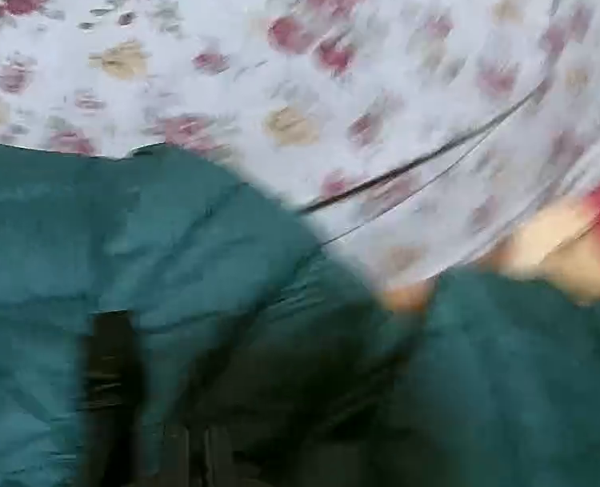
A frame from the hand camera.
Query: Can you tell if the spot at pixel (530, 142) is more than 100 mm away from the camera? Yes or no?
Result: Yes.
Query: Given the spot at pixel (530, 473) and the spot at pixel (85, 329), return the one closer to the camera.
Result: The spot at pixel (530, 473).
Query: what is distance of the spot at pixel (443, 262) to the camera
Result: ~308 mm.
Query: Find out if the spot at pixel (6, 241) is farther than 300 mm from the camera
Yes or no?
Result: No.
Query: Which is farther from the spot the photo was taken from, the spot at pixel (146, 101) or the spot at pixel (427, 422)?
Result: The spot at pixel (146, 101).
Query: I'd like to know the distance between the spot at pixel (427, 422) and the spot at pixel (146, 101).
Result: ~209 mm.
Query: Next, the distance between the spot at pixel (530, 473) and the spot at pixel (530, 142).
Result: ~243 mm.
